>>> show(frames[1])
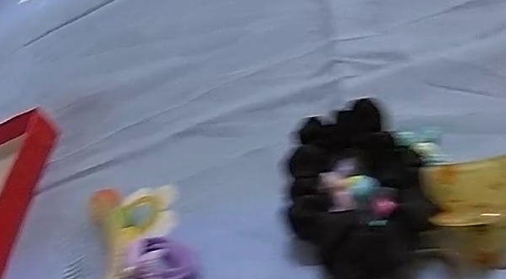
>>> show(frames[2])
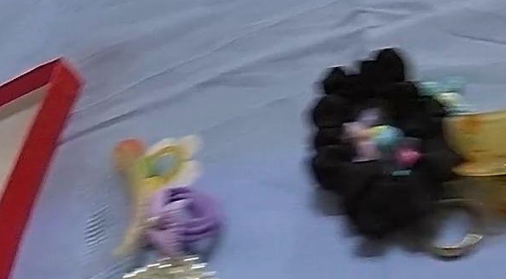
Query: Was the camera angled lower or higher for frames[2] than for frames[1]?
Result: lower
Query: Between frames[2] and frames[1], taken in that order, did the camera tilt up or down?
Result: up
